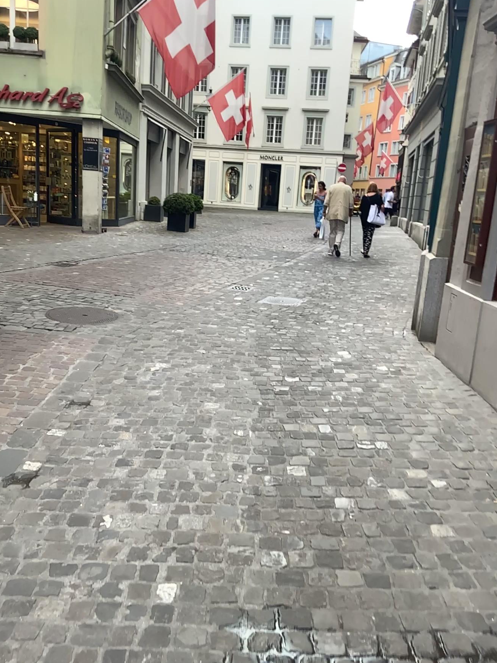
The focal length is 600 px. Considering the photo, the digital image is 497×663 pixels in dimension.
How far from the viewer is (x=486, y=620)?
202 cm

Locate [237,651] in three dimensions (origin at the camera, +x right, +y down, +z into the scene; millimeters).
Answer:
(-33, 967, 1833)

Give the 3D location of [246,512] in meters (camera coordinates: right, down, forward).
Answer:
(-0.01, 0.79, 2.63)

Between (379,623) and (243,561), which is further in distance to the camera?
(243,561)

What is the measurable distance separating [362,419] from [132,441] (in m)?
1.40

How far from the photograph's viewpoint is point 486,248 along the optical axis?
4.27 meters

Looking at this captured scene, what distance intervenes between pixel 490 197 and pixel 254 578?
3247mm

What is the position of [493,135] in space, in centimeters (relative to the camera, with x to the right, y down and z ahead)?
(173, -139, 425)

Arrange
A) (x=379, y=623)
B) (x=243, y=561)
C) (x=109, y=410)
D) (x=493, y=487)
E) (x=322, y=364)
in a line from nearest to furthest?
(x=379, y=623) < (x=243, y=561) < (x=493, y=487) < (x=109, y=410) < (x=322, y=364)

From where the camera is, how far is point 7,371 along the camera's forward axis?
4.18 meters

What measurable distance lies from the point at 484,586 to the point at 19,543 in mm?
1742

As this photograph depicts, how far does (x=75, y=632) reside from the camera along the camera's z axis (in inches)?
73.4

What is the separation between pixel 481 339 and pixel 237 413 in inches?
72.5

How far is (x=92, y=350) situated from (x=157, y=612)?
3064 millimetres

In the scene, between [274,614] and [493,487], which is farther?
[493,487]

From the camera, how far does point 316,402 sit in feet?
13.1

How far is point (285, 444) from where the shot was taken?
3325 millimetres

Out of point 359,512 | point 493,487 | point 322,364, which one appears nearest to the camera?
point 359,512

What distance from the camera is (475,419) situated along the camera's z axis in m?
3.80

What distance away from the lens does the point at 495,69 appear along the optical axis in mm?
4282

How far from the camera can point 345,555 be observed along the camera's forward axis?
7.69 feet

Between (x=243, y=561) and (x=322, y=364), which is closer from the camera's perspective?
(x=243, y=561)

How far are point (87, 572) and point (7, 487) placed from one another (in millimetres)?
799
